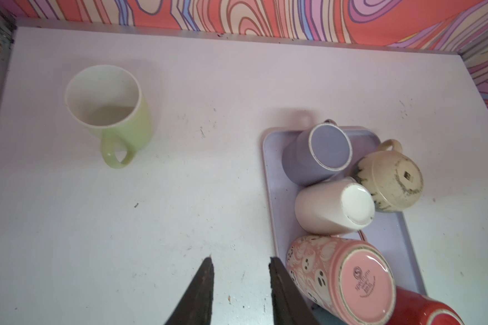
Suppose a light puff of air blows the pale green mug at (105,101) slightly toward the camera's right. Do the pale green mug at (105,101) and the red mug at (421,315) end up further apart or closer together?
closer together

With pixel x growing to the right, is the x of the cream mug at (387,173) minus the x of the pale green mug at (105,101) negative or positive?
positive

Suppose a sheet of paper hides the photo's right half. Would most of the cream mug at (387,173) be hidden?
yes

Would the red mug at (421,315) be cut away before the middle if you cropped the photo bit by bit from its left side?
no

